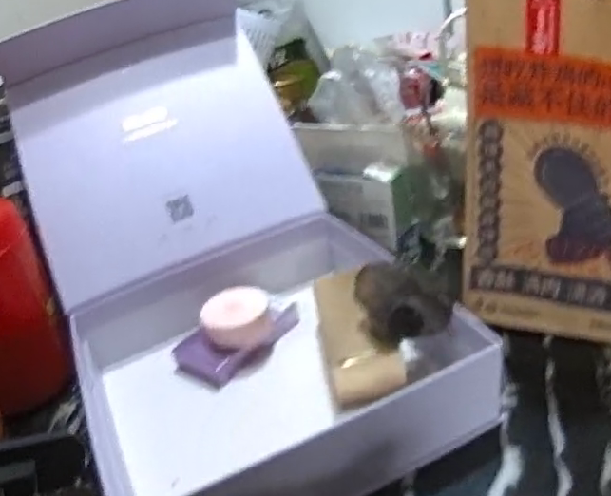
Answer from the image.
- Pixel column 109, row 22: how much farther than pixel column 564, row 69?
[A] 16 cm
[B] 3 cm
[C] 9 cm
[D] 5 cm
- [A] 16 cm
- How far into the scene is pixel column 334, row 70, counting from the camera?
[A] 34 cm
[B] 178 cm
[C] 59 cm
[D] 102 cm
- [C] 59 cm
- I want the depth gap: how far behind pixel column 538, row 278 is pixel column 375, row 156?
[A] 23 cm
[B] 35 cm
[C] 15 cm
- [C] 15 cm
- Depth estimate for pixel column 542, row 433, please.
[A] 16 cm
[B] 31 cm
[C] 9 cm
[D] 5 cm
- [B] 31 cm
